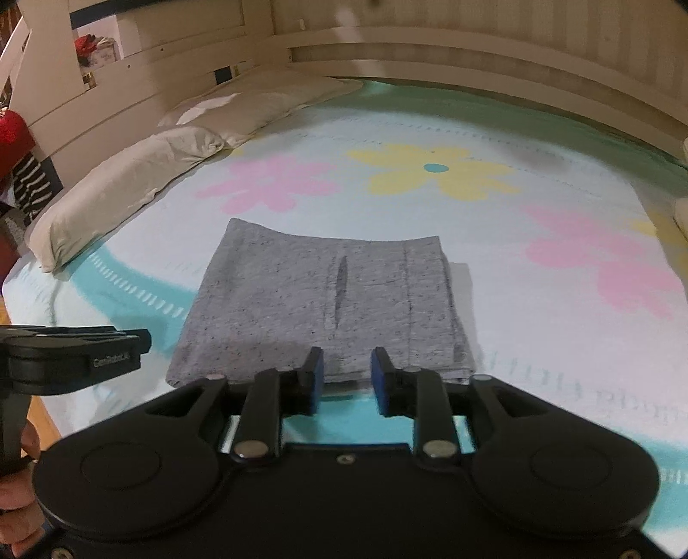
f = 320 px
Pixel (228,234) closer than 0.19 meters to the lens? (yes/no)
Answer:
no
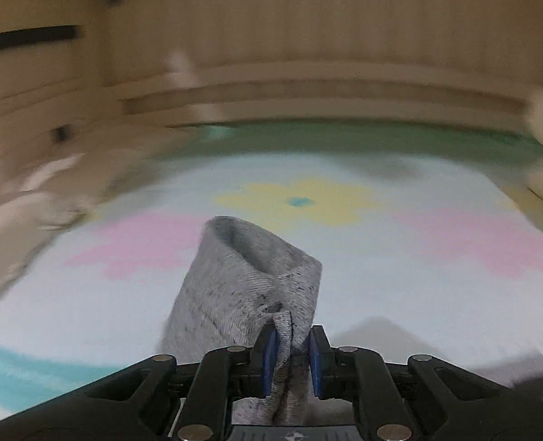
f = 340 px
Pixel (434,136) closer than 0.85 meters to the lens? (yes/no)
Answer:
no
